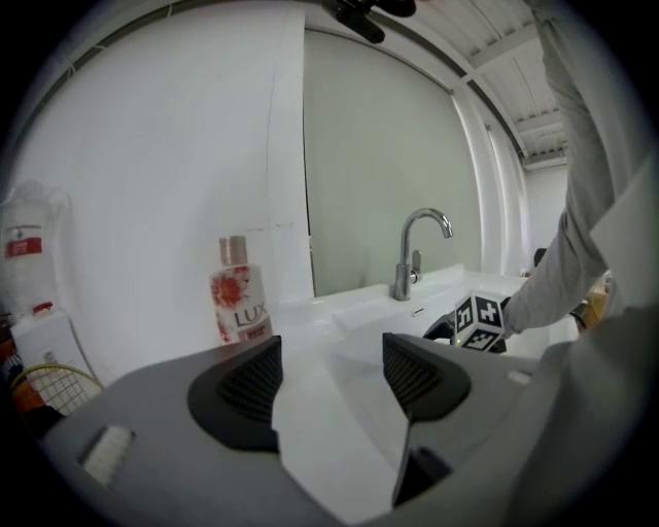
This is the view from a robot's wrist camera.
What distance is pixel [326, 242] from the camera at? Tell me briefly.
It's 54.6 centimeters away.
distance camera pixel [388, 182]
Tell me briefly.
62.0 centimeters from the camera.
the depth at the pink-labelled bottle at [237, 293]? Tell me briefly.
That's 14.4 centimeters.
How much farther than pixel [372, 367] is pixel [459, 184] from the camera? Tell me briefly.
Around 52.1 centimeters deeper.
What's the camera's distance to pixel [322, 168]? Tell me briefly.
52.1 centimeters or so.
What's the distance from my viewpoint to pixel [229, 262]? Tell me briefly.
The camera is 14.9 centimeters from pixel [229, 262].
